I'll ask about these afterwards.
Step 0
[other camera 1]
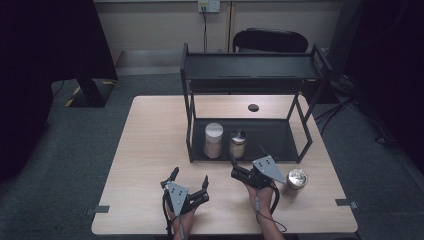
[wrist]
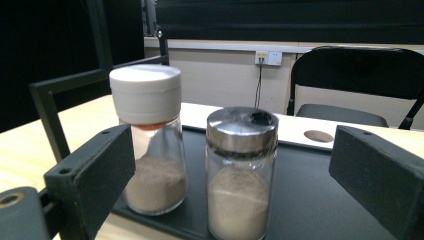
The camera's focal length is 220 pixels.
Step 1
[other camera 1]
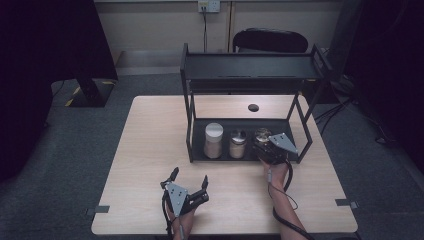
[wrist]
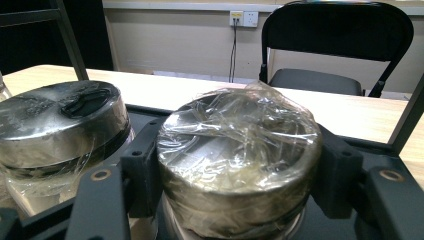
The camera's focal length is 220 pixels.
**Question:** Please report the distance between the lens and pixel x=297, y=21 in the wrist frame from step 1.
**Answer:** 0.749 m

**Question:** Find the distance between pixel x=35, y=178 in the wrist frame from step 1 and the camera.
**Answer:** 0.087 m

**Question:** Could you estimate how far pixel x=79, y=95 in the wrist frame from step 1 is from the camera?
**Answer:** 0.109 m

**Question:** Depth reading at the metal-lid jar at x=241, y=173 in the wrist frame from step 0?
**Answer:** 0.156 m

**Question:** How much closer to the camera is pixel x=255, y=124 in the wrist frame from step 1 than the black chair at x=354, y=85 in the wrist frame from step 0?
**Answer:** 0.772 m

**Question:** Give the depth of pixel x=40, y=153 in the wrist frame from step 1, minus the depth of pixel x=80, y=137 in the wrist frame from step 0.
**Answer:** -0.332 m

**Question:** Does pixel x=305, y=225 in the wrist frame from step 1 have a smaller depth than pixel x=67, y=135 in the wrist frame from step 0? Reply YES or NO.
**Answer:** YES

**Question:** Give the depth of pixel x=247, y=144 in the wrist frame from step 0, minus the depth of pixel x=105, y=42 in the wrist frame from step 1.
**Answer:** -1.237 m

